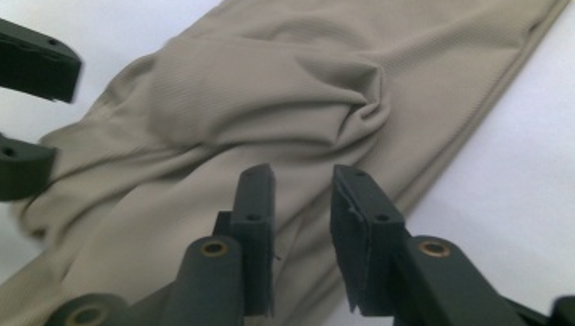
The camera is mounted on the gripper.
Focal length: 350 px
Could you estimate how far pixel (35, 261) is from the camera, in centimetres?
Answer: 13.2 centimetres
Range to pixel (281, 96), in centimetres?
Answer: 15.0 centimetres
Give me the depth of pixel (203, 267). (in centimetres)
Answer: 6.2 centimetres
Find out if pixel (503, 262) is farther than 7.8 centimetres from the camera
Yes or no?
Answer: Yes
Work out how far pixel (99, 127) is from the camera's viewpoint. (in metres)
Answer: 0.168 metres
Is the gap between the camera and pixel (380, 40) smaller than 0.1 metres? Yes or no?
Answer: No
